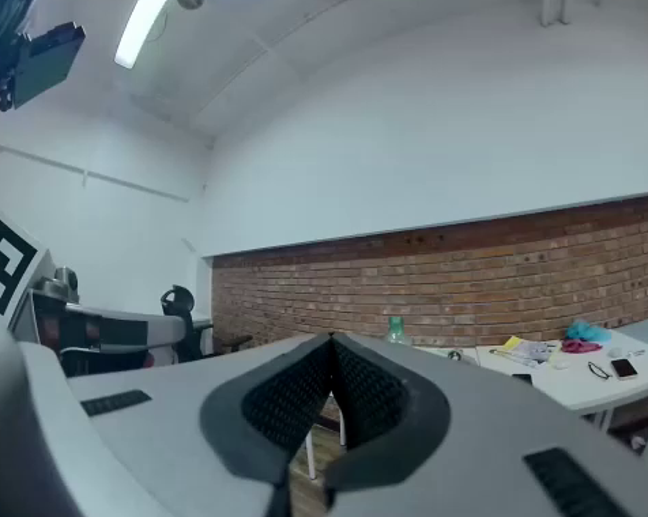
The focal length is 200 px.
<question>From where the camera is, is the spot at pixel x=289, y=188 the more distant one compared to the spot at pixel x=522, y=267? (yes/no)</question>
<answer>yes</answer>
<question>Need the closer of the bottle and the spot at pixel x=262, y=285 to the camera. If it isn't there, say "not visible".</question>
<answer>the bottle</answer>
